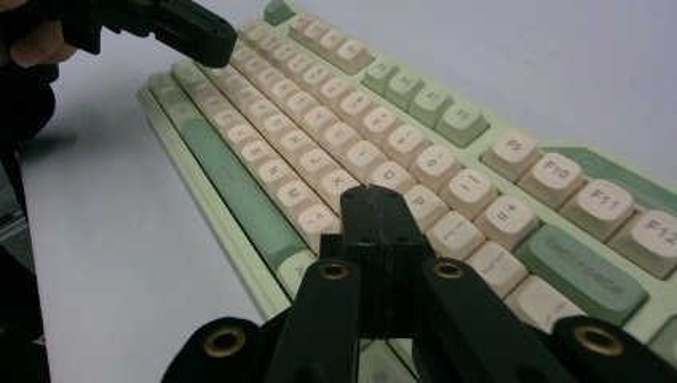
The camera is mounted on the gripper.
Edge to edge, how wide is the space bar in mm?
17

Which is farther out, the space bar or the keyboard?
keyboard

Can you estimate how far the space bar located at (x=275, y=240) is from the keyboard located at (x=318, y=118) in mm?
73

